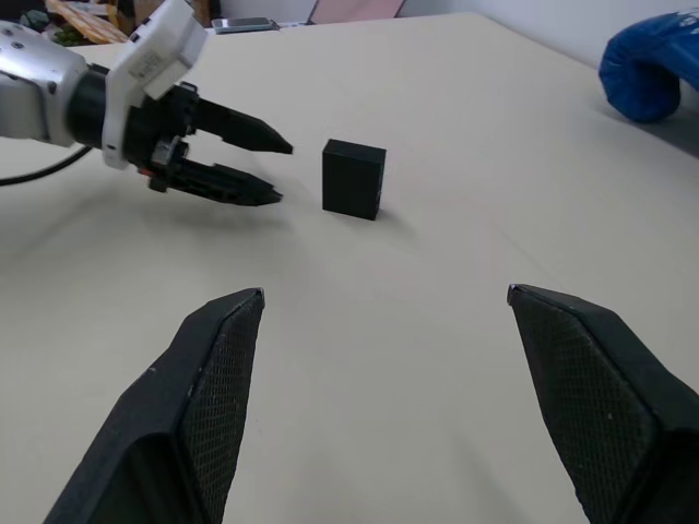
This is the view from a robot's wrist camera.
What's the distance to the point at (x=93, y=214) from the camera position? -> around 12.4 inches
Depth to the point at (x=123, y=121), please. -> around 10.1 inches
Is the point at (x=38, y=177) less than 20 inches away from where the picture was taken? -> yes
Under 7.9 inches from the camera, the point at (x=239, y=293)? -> yes
